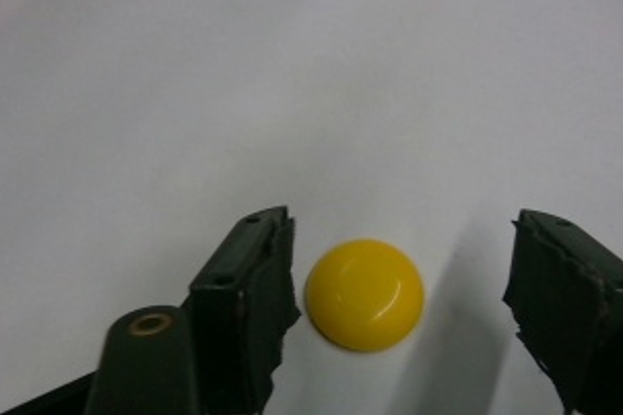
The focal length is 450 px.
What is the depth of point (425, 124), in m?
0.140
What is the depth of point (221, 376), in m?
0.069
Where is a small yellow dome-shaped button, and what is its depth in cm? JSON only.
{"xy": [368, 294], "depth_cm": 11.0}
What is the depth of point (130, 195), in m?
0.124
